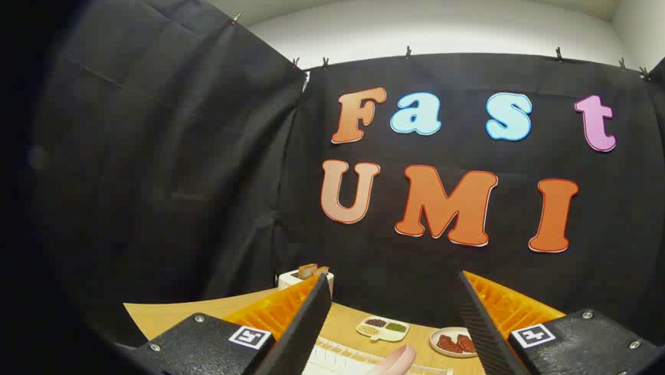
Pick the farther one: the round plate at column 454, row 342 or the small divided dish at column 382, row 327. the small divided dish
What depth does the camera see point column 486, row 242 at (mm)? 732 millimeters
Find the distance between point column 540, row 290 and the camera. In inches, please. 22.5 inches
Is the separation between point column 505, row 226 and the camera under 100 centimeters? yes
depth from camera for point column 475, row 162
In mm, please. 808 millimeters
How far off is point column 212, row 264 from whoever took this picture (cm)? 105.9 centimeters
